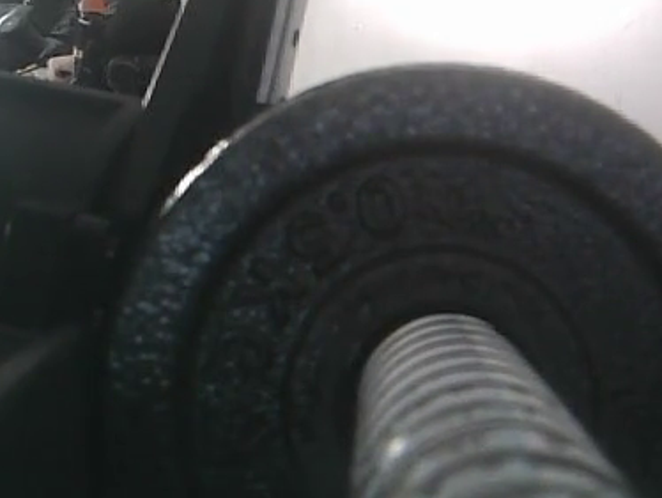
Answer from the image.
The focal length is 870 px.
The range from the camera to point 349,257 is 3.8 inches.
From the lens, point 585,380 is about 3.8 inches away.
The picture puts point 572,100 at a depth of 3.7 inches.
